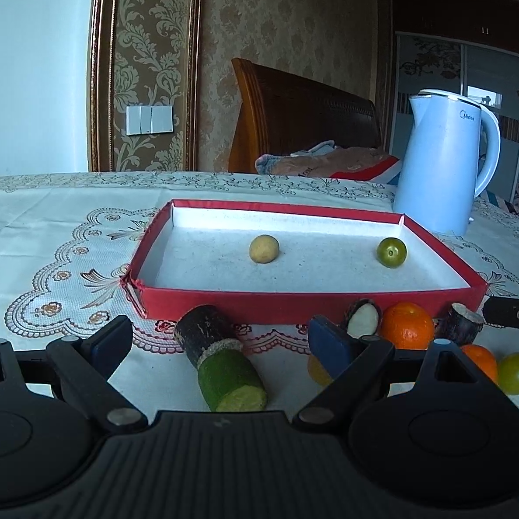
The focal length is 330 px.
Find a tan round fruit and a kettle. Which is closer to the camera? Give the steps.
Tan round fruit: pixel (264, 249), depth ≈ 31.8 cm
Kettle: pixel (439, 186), depth ≈ 43.5 cm
Compare the depths: 31.8 < 43.5
Closer to the camera: tan round fruit
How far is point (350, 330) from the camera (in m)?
0.191
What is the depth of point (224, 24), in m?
1.109
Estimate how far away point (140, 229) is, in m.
0.390
